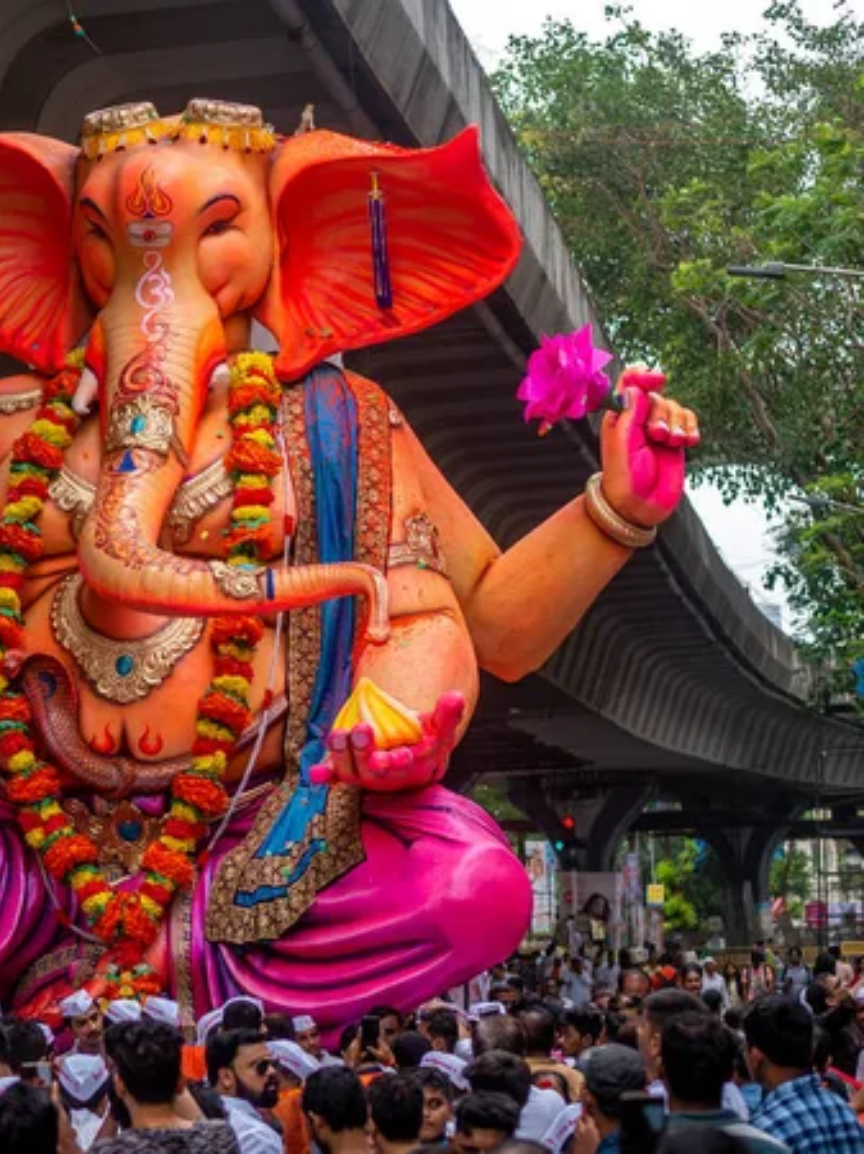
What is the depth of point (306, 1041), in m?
10.37
